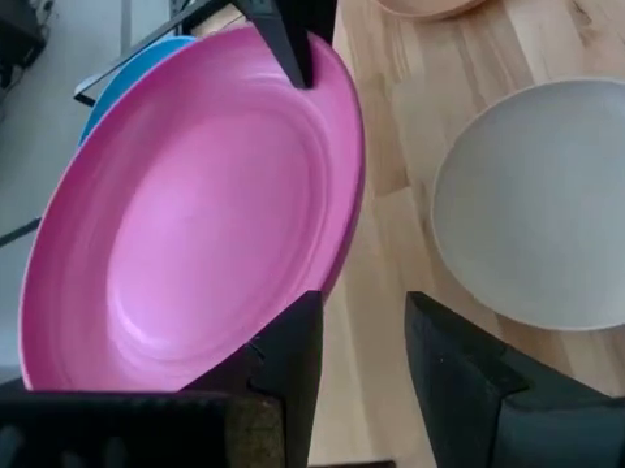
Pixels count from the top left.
Which is the far one, the surface at (311, 261) or the surface at (350, 419)? the surface at (350, 419)
Need depth of the surface at (547, 74) from the camera. 14.5 in
How far off is the surface at (46, 115) from whoever took this picture? 116.7 in
What's the camera depth reading for the surface at (488, 277)? 14.0 in
